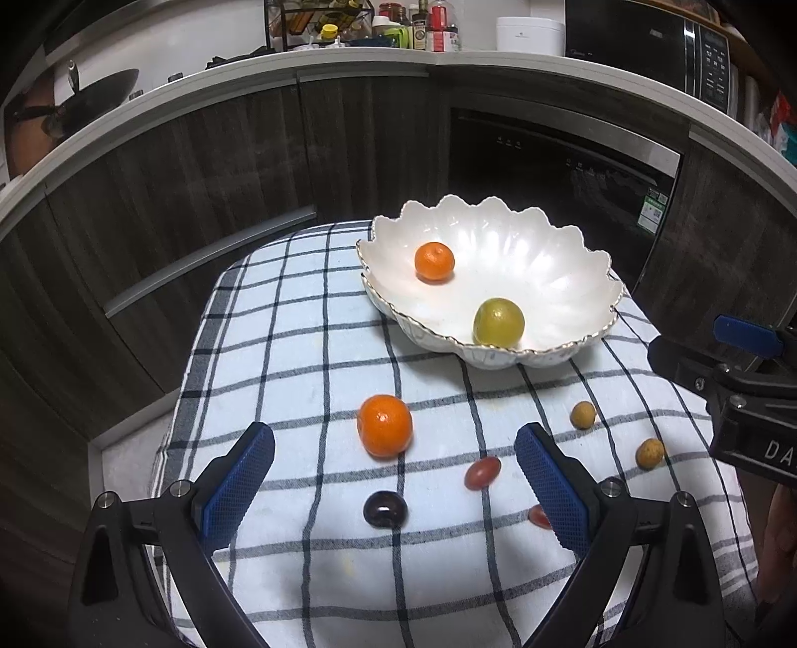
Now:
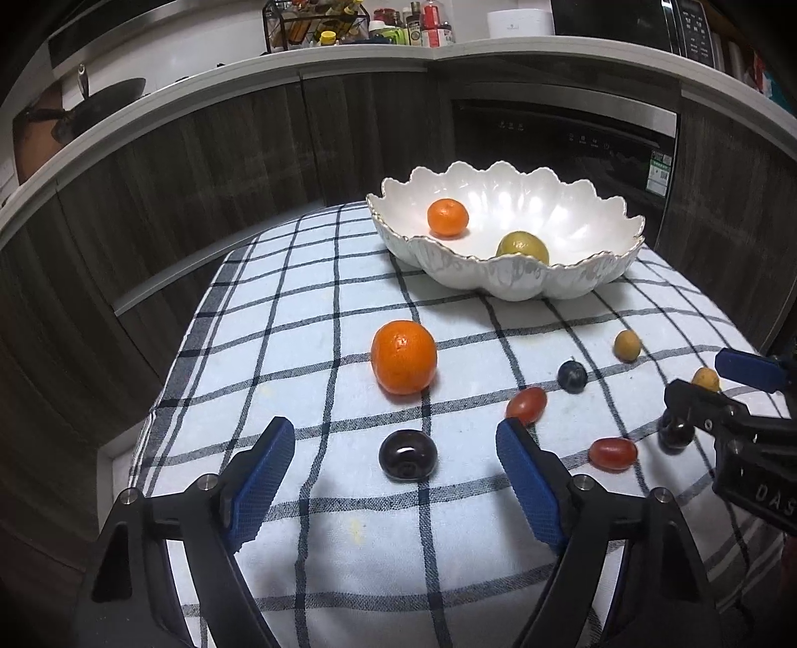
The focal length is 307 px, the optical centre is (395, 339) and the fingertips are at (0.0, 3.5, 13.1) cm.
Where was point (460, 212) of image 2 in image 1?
[447, 258]
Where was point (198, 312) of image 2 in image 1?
[195, 348]
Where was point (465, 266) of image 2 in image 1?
[443, 341]
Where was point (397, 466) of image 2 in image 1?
[377, 519]
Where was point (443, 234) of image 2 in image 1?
[429, 278]
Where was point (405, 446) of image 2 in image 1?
[383, 506]
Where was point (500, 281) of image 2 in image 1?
[474, 357]
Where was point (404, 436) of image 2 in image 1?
[382, 497]
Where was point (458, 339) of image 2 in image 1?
[433, 401]
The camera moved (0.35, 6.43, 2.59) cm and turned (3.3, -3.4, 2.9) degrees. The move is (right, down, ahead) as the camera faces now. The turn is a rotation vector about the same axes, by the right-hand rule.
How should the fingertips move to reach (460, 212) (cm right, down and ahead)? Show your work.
Same point in image 1: (447, 258)
Lens distortion: too large to triangulate
Depth by eye: about 31.1 cm
Right of the camera: about 7.2 cm
Down from the camera: about -13.9 cm
From the fingertips = (right, down, depth) - fingertips = (7.2, -13.9, 31.1) - (0.0, 3.5, 13.1) = (7.2, -17.4, 18.0) cm
Between the fingers? no
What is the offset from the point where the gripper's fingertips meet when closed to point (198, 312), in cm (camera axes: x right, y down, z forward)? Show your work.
Same point in image 1: (195, 348)
Lens distortion: too large to triangulate
Depth by eye: about 27.0 cm
Right of the camera: about -20.4 cm
Down from the camera: about -2.8 cm
From the fingertips = (right, down, depth) - fingertips = (-20.4, -2.8, 27.0) - (0.0, 3.5, 13.1) = (-20.4, -6.3, 13.9) cm
Between the fingers? no
